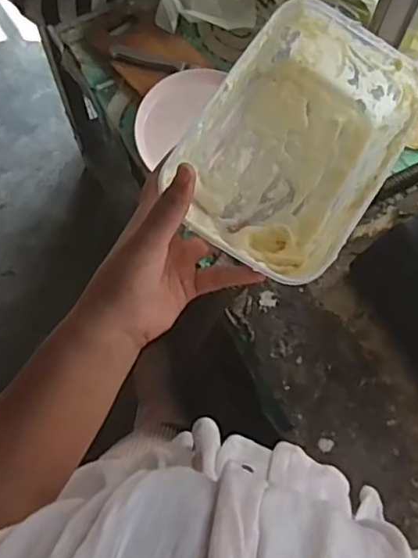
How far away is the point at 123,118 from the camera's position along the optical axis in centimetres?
79.7

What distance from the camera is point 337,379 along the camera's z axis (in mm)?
696

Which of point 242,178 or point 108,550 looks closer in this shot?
point 108,550

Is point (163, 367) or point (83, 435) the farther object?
point (163, 367)

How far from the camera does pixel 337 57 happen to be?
44.9 cm

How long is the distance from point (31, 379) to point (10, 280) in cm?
120.7

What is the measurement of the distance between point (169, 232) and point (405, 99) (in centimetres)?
21.9

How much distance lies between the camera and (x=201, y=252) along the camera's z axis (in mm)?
461

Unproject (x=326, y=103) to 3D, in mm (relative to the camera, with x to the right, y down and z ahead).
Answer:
(104, -156, 488)

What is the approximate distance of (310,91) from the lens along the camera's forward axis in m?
0.488

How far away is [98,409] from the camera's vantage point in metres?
0.420

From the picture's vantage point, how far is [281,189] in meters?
0.482

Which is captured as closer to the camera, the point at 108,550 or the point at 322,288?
the point at 108,550

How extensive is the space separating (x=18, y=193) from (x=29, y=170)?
2.88 inches

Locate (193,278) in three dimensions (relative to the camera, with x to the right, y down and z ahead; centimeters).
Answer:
(-1.1, -0.3, 43.6)

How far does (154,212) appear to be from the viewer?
1.226 feet

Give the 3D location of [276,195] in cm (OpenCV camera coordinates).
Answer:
(5.7, -7.2, 48.2)

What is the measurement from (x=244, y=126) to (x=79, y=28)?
49.8 cm

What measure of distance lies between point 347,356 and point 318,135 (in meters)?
0.311

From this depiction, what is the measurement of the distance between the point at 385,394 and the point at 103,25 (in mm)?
652

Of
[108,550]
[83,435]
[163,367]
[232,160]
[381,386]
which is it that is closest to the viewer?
[108,550]

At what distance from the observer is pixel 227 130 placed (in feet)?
1.561

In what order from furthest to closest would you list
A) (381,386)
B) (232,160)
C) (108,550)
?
(381,386)
(232,160)
(108,550)
